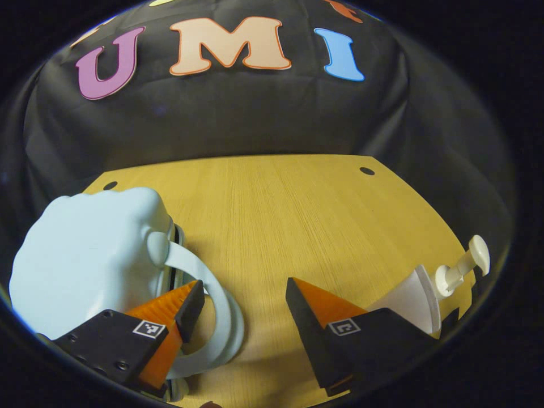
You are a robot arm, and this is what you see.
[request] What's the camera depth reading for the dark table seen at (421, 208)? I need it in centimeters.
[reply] I can't find the dark table in this picture.
[request] The spot at pixel (311, 291) vs the spot at pixel (157, 309): how much deeper into the scene is the first? I need it in centimeters.
[reply] The spot at pixel (311, 291) is farther by 4.1cm.
[request] So how far is the wooden table seen at (288, 209) from the spot at pixel (218, 92)? I need it in centimeters.
[reply] 39.0cm or so.
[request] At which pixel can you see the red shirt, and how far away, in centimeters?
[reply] I don't see a red shirt.
